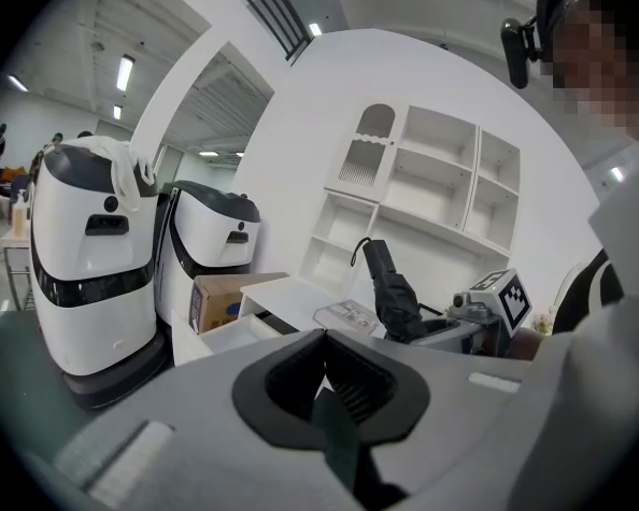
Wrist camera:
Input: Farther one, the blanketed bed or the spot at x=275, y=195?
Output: I don't see a blanketed bed.
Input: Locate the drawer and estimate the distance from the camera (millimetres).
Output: x=232, y=334, 529 mm
